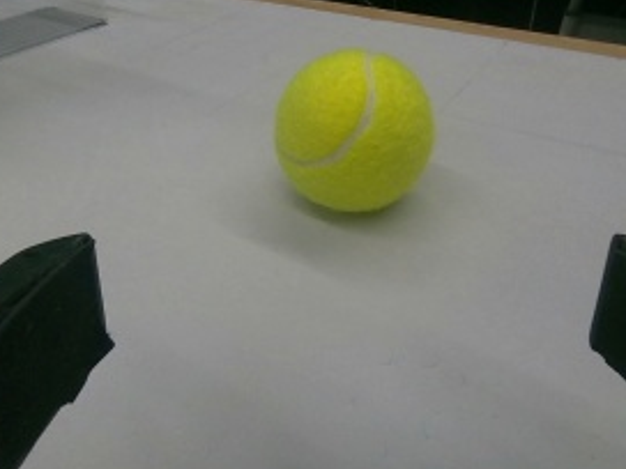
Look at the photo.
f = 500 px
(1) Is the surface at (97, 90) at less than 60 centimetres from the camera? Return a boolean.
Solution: True
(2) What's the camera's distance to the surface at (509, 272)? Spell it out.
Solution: Nineteen centimetres
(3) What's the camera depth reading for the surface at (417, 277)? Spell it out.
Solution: Nineteen centimetres
